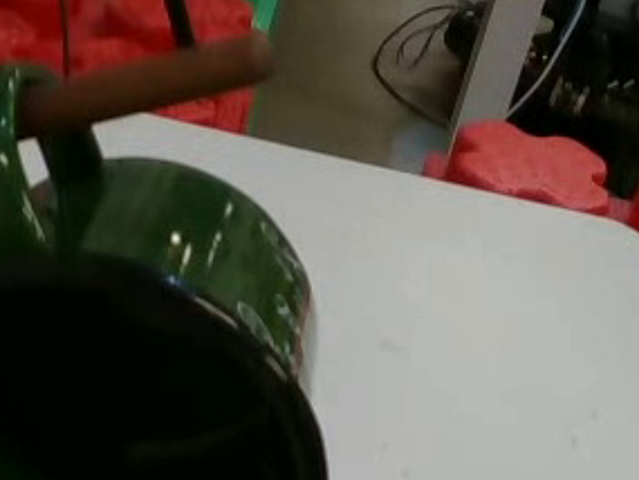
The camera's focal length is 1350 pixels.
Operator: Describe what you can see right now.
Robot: A shiny green ceramic mug is close up on the left near a brown wooden rod, with a white tabletop beneath and red lumpy objects and cables in the background.
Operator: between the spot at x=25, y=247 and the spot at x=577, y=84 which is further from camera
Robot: spot at x=577, y=84
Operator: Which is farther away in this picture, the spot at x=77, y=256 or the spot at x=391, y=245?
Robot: spot at x=391, y=245
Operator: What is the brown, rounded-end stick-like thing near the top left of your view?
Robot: It looks like a wooden peg or rod.
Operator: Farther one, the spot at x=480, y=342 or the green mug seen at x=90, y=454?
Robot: spot at x=480, y=342
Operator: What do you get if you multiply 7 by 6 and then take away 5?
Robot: Thirty-seven
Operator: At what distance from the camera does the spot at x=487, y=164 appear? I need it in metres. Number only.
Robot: 1.023
